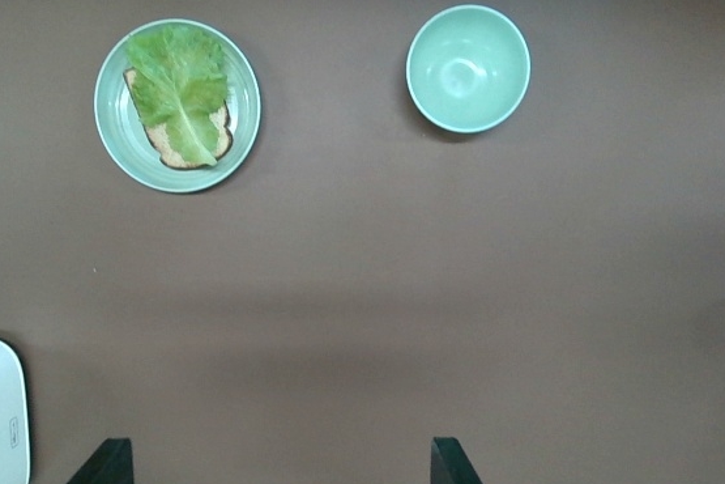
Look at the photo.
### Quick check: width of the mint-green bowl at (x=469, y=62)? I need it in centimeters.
13.4 cm.

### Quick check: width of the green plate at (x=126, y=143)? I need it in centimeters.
19.9 cm.

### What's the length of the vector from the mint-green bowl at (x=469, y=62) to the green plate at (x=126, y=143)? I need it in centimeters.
42.0 cm.

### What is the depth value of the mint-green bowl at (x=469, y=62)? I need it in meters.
0.586 m.

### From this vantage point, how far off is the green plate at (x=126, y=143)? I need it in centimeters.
61.3 cm.

